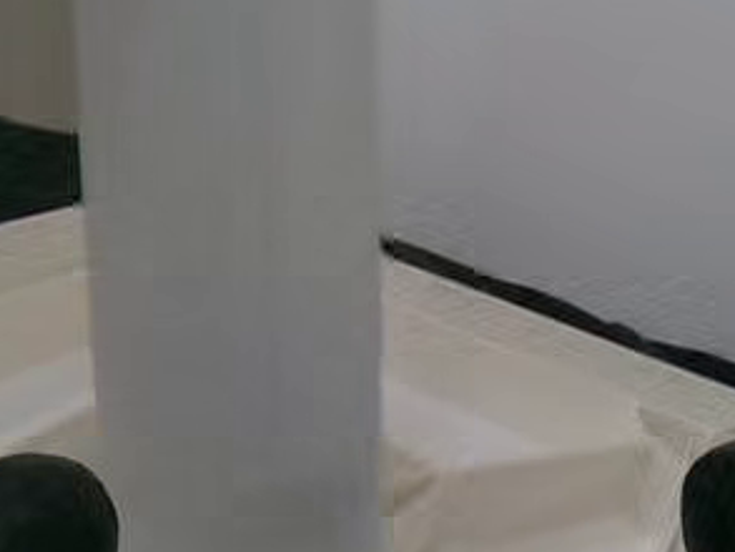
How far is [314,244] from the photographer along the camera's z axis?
0.093 meters

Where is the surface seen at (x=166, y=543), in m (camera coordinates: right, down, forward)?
(-0.022, 0.029, 0.106)

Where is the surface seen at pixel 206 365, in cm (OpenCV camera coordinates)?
(-1.6, 0.9, 10.2)

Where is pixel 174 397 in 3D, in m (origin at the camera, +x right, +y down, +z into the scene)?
(-0.020, 0.013, 0.104)

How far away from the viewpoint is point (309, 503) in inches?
3.89

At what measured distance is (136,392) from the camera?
10.6 cm

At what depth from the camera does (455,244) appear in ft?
1.730

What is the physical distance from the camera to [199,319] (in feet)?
0.332

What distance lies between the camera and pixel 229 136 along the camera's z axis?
9.4cm

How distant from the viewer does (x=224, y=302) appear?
0.100 meters

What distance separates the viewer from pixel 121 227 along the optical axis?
10.2 centimetres

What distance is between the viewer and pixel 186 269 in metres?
0.100

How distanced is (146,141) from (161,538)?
0.138 feet
